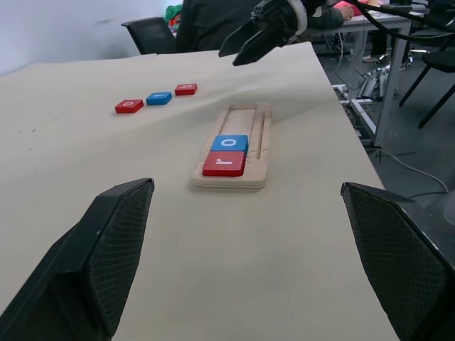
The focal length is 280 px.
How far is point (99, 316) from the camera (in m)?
0.061
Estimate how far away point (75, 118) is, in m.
0.400
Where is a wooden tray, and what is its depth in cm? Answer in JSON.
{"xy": [249, 120], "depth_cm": 31.6}
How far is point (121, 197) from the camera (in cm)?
7.5
